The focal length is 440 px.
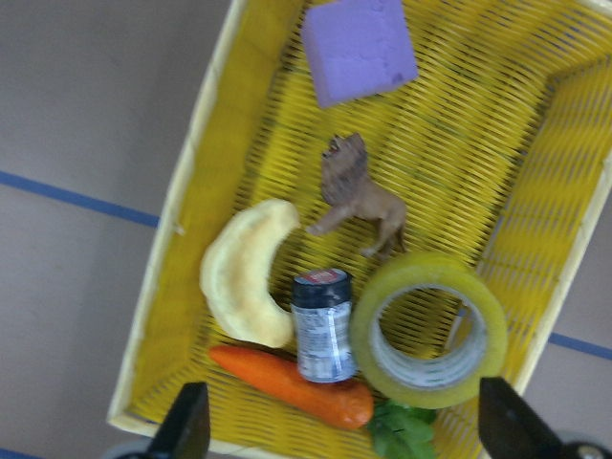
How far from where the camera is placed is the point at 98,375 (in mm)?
377

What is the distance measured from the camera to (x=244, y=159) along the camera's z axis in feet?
1.13

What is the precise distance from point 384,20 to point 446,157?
0.13 m

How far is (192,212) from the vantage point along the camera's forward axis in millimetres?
304

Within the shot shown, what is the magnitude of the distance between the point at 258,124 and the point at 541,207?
0.23 metres

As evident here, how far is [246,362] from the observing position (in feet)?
1.15

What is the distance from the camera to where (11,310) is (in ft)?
1.20

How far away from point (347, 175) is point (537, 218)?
0.16 m

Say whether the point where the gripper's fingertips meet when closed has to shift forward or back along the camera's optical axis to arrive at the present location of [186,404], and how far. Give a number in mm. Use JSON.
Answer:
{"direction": "back", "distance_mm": 31}

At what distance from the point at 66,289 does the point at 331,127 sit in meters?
0.25

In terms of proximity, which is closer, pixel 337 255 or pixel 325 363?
pixel 325 363

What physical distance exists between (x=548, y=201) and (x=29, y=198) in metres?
0.41

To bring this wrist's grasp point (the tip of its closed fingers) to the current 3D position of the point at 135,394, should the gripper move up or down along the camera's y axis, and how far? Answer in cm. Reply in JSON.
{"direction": "down", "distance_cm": 5.6}

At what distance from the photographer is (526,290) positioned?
33.7 cm

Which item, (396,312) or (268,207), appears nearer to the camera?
(268,207)

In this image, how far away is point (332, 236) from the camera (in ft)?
1.20

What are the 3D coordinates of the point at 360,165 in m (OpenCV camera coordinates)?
(0.038, -0.047, 0.318)

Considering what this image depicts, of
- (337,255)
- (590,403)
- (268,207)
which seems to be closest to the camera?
(268,207)

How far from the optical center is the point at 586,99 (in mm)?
330

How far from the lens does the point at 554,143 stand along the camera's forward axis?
0.35m

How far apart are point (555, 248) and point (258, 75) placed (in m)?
0.25

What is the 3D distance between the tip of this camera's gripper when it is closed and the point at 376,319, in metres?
0.18

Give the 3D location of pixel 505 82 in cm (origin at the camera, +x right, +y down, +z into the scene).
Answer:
(15.9, -12.0, 35.6)

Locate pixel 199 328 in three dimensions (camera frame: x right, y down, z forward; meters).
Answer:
(-0.087, 0.078, 0.358)

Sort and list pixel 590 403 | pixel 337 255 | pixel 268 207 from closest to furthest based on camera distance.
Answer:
pixel 268 207, pixel 337 255, pixel 590 403

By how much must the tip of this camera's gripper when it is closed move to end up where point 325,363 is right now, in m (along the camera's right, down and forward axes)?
(0.002, 0.042, 0.173)

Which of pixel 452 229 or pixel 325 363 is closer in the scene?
pixel 325 363
